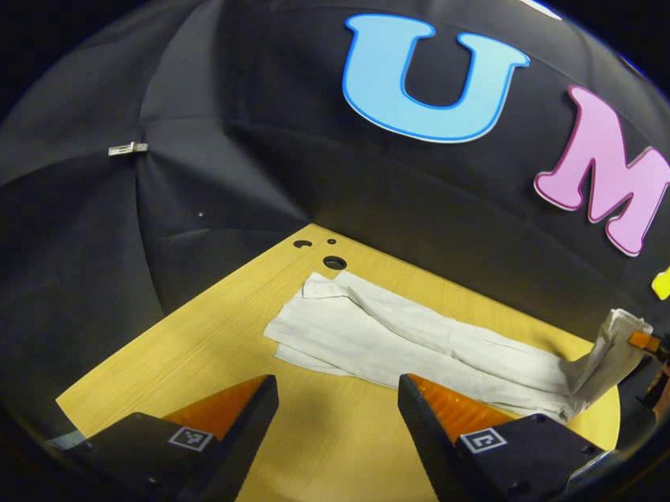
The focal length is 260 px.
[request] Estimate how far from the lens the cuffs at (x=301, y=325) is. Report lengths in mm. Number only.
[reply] 389
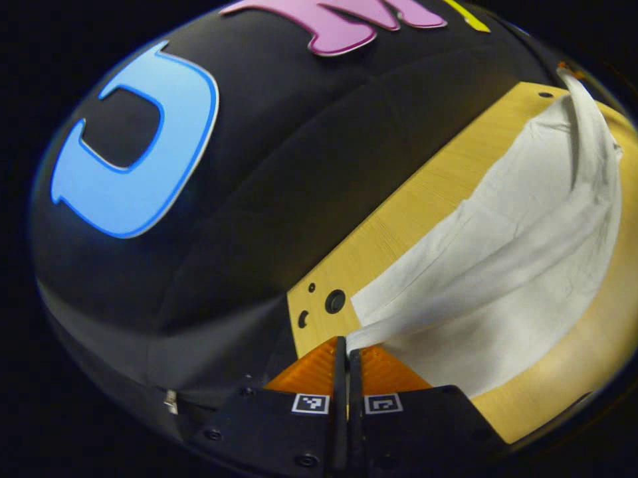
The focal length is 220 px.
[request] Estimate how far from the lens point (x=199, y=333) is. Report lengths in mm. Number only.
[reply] 419
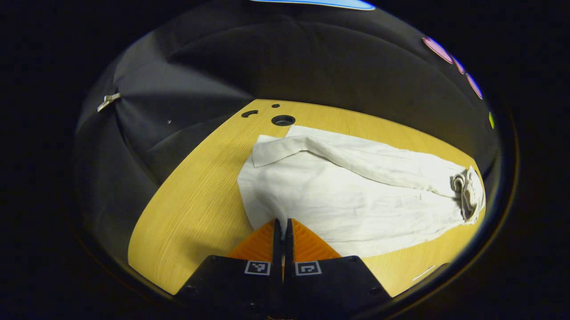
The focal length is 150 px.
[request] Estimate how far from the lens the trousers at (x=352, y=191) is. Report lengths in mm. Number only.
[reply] 168
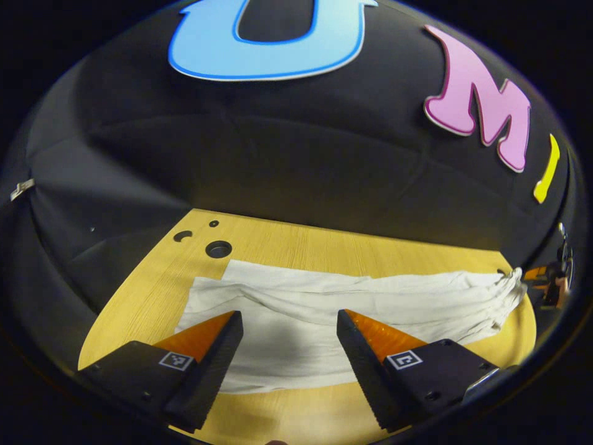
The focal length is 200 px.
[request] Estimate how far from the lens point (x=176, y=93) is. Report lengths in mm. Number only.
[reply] 209
